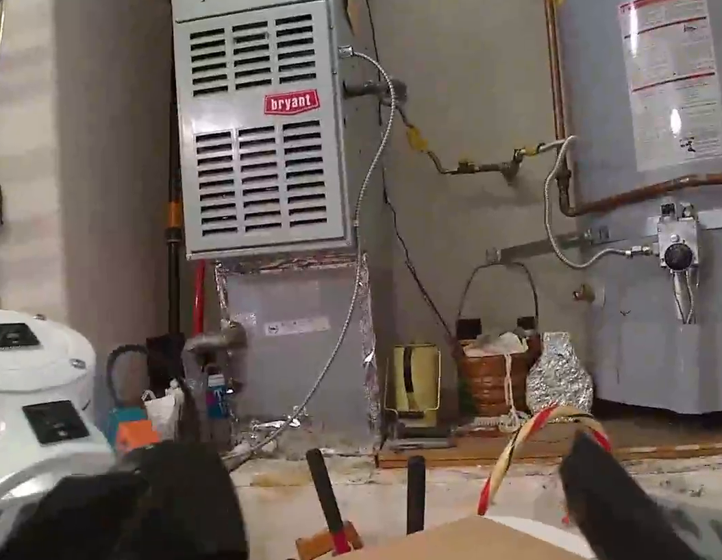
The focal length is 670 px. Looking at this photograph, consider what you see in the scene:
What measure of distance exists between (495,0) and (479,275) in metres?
0.868

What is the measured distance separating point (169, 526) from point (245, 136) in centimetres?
129.6

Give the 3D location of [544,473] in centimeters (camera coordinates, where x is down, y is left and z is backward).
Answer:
(36.1, -34.7, -122.4)

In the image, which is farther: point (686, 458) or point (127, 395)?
point (127, 395)

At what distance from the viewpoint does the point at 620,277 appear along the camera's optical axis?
58.82 inches

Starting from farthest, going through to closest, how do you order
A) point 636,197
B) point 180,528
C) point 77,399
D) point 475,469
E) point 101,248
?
1. point 101,248
2. point 636,197
3. point 475,469
4. point 77,399
5. point 180,528

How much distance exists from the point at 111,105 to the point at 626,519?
177.4 cm

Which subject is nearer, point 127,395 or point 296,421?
point 296,421

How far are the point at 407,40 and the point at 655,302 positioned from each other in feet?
3.779

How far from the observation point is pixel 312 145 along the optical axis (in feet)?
4.488

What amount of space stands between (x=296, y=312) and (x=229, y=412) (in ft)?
0.964

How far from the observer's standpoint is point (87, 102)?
5.105 feet

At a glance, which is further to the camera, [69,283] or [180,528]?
[69,283]

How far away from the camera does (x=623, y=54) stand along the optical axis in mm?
1479

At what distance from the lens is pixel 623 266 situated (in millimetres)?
1485

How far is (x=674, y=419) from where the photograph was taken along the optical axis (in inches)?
56.99

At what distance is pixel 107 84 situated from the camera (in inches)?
64.91

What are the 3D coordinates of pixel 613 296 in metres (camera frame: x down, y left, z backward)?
(0.033, -0.584, -1.520)

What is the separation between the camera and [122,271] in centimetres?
165.3

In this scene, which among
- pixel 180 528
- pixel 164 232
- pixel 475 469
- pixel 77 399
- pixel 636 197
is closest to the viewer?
pixel 180 528

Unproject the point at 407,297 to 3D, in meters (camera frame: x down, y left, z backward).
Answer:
(0.043, -0.133, -1.908)

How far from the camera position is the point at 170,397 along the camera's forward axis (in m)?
1.474

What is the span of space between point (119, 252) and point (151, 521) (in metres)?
1.586
